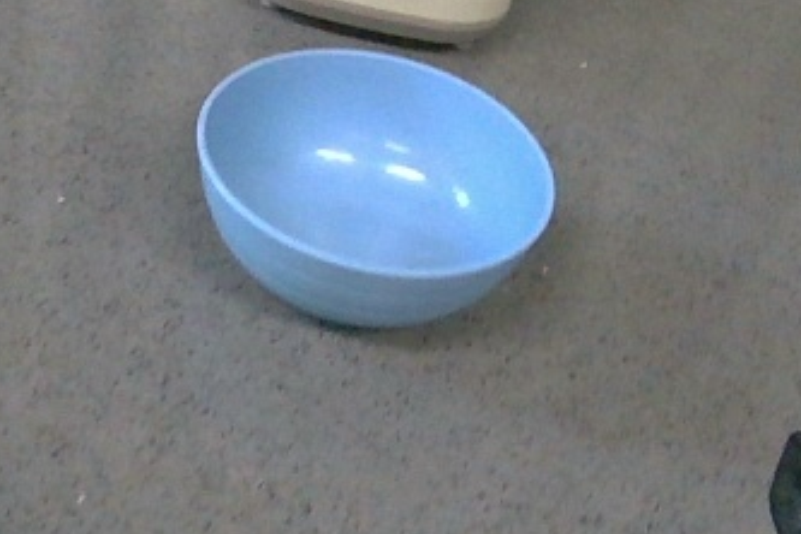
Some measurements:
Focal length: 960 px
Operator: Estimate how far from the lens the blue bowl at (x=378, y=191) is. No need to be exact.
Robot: Estimated at 17 inches.
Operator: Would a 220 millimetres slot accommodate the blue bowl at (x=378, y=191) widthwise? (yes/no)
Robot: Yes
